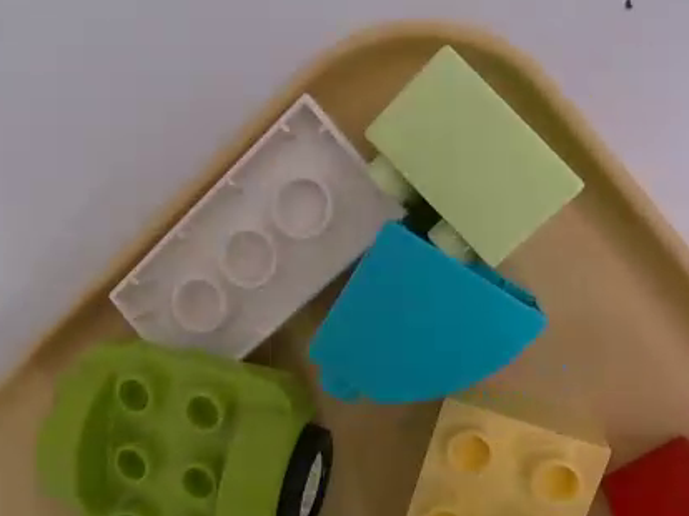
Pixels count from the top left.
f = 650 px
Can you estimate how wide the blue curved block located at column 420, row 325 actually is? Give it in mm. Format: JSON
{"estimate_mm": 29}
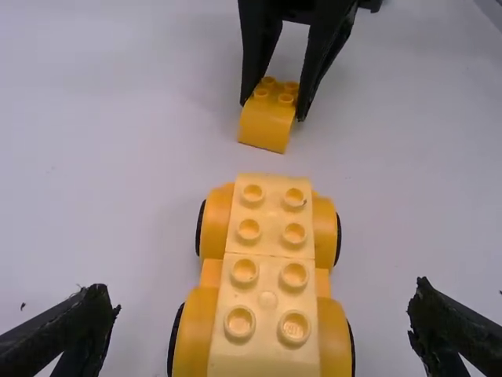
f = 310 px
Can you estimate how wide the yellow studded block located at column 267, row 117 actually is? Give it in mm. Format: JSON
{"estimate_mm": 32}
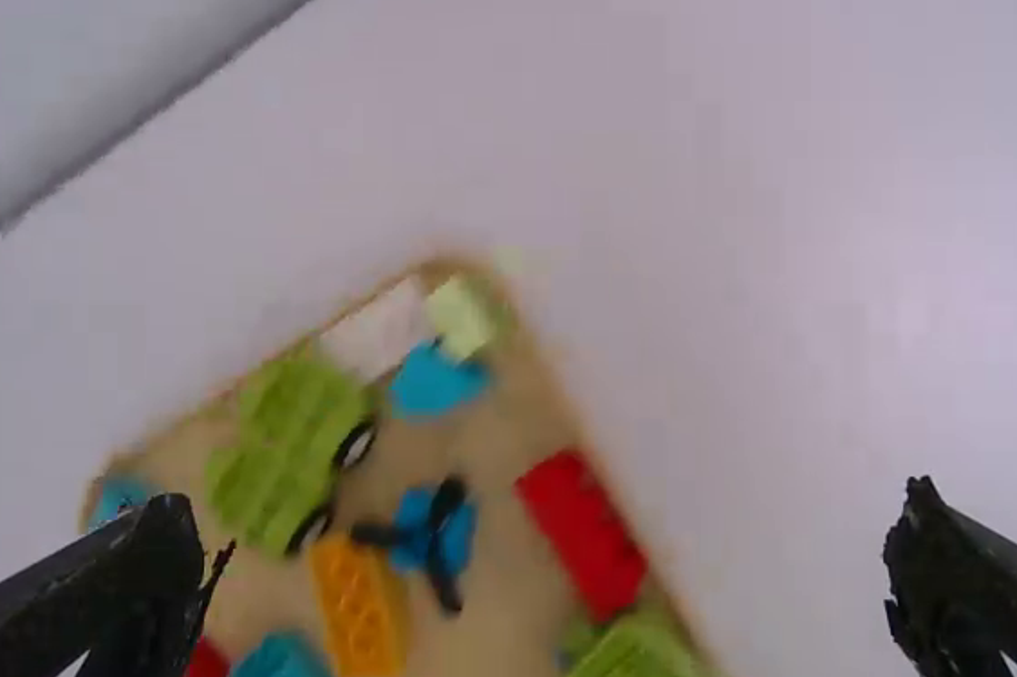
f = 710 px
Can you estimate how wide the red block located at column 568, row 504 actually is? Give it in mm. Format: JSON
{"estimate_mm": 28}
